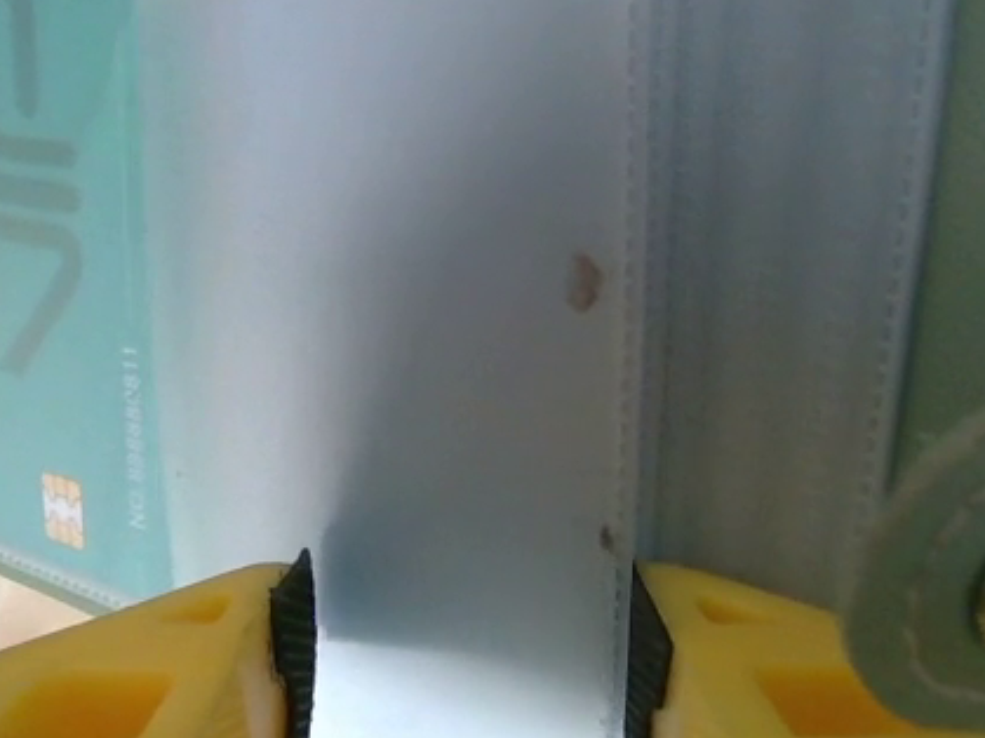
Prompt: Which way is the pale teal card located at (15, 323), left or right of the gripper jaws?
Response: left

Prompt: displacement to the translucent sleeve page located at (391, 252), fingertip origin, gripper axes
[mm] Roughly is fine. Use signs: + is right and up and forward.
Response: -7, 33, 14

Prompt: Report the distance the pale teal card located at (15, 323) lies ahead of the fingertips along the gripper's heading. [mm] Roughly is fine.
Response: 48

